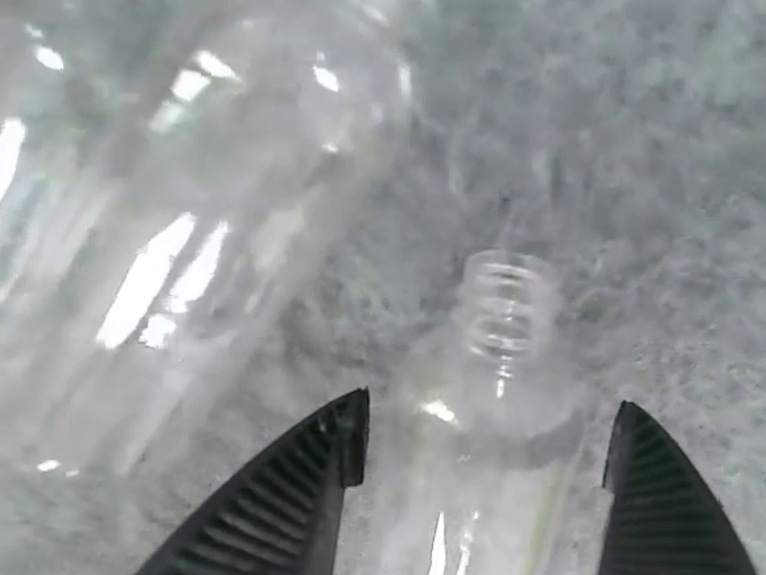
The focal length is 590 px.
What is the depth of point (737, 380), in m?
0.152
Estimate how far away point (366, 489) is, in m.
0.165
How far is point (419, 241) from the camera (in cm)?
13.9
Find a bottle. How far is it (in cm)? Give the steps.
Location: (489, 432)
Endpoints: (394, 431), (569, 474)
Span in the image = √((569 - 394)² + (474 - 431)²) = 180 px
Actual span ≈ 5.0 cm
Depth = focal length × actual span / span in the image = 590 × 5.0 / 180 = 16.4 cm
